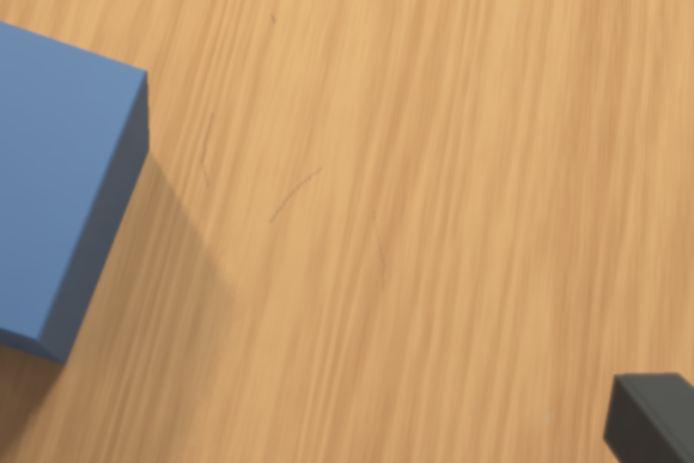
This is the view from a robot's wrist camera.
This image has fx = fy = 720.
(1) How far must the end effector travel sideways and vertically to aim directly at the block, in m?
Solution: 0.051 to the left; 0.014 up
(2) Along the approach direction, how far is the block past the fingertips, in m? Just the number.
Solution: 0.053
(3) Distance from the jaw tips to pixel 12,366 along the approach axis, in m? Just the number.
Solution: 0.069
